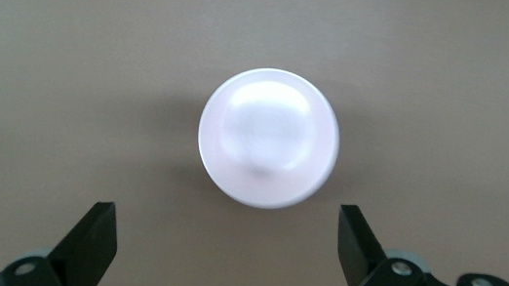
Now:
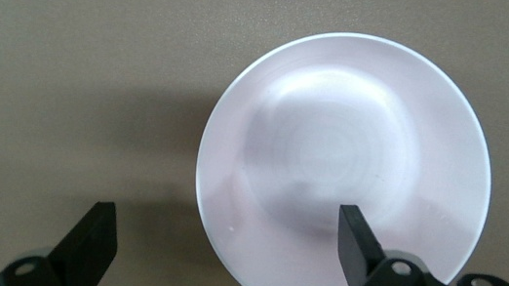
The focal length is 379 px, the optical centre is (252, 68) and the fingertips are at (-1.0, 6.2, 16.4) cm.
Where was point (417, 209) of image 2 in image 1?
[312, 158]
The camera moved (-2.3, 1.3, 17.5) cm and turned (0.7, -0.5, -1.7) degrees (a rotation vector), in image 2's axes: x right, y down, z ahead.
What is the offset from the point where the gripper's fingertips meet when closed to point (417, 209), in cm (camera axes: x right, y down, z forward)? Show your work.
In image 1: (312, 158)
Lens distortion: small
With the camera's turn undone = (312, 158) rotated by (-0.7, 0.5, 1.7) degrees = (313, 165)
Parallax in x = 313 - 417 = -104 px
Pixels from centre = 313 - 252 = 61 px
Depth = (focal length * move right - pixels from centre * move ahead) / parallax = (379 * (-2.3) - 61 * 17.5) / (-104) = (-871.7 - 1067.5) / (-104) = -1939.2 / (-104) = 18.6 cm
Right of the camera = (x - centre x) * depth / focal length = (417 - 252) * 18.6 / 379 = 8.1 cm
Down from the camera = (y - centre y) * depth / focal length = (209 - 68) * 18.6 / 379 = 6.9 cm
Offset = (right, down, depth) - fingertips = (8.1, 6.9, 18.6) - (-1.0, 6.2, 16.4) = (9.1, 0.7, 2.2) cm
Would closing now pinch that exact spot? no
